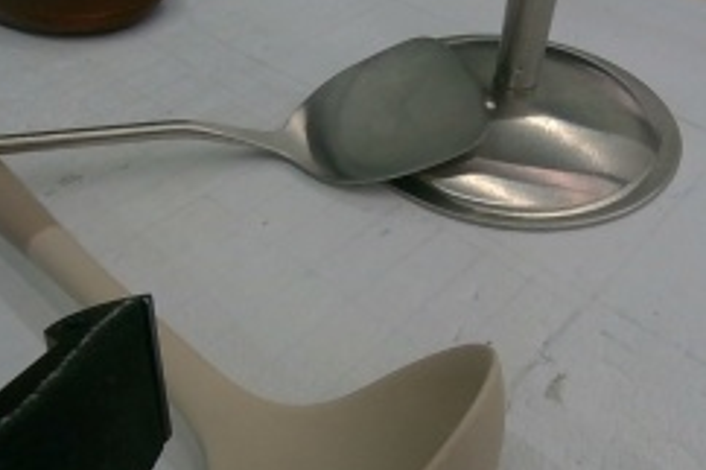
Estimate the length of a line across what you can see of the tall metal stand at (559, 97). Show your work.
Real size ≈ 10.1 cm
Edges: (464, 62), (677, 141)
Apparent size = √((677 - 464)² + (141 - 62)²) = 227 px
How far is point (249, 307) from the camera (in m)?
0.207
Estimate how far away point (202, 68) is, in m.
0.308
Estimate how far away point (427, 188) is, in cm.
24.4
